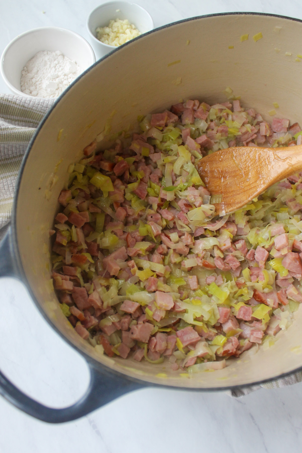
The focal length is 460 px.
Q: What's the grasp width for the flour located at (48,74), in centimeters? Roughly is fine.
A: roughly 6 centimeters
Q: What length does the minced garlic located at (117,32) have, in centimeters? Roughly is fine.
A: roughly 4 centimeters
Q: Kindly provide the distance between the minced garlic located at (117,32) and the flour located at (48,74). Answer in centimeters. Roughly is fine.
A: roughly 8 centimeters
